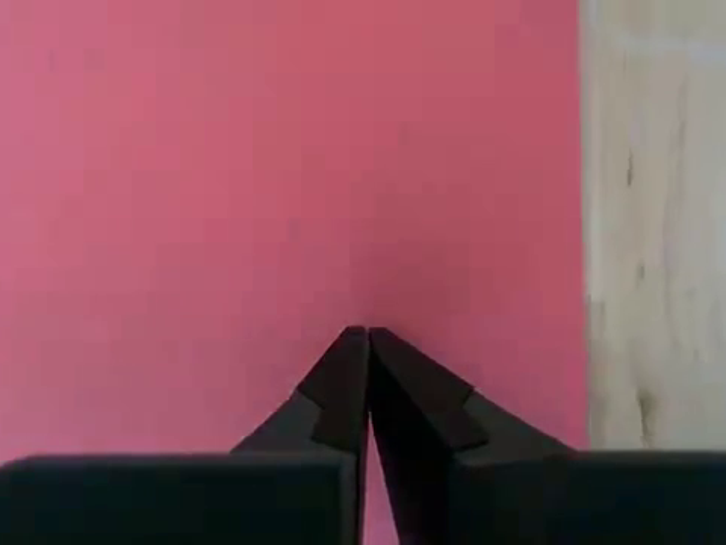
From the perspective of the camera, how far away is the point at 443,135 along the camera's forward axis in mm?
111

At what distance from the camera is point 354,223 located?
112 millimetres

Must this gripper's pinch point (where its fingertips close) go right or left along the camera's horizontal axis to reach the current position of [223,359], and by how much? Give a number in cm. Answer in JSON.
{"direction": "left", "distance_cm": 3.5}

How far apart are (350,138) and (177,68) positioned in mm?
48

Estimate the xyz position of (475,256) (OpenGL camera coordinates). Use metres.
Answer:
(0.024, 0.003, -0.109)

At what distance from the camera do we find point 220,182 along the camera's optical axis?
0.380 feet

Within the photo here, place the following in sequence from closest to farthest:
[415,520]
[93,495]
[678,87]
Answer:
[93,495]
[415,520]
[678,87]

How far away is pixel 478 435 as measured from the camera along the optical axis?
0.063 metres

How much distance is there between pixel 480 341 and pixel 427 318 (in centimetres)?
1.2

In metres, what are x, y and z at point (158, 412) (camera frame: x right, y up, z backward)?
(-0.049, -0.034, -0.115)

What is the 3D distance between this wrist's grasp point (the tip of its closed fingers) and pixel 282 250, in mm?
31

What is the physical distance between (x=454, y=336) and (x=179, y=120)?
0.084 metres

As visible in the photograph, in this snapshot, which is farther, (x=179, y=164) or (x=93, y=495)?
(x=179, y=164)

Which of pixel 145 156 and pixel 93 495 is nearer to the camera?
pixel 93 495

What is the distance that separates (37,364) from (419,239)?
10.0 centimetres

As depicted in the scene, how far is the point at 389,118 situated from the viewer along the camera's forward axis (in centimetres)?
11.3

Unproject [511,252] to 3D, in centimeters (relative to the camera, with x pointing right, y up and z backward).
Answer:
(3.2, 0.4, -10.8)

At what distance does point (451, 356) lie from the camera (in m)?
0.109

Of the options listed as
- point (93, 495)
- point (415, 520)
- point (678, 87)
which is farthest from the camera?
point (678, 87)

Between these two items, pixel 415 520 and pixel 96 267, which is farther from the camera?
pixel 96 267

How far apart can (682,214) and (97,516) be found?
0.115 metres

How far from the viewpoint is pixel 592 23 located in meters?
0.110

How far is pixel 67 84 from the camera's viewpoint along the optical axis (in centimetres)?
12.2

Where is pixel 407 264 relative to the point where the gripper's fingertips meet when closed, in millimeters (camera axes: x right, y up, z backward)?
(8, 20, -1)

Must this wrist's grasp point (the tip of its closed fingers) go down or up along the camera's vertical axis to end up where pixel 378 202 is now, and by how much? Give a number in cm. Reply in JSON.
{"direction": "up", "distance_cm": 3.4}

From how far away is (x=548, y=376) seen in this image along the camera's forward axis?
0.349 feet

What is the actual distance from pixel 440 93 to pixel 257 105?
0.141 ft
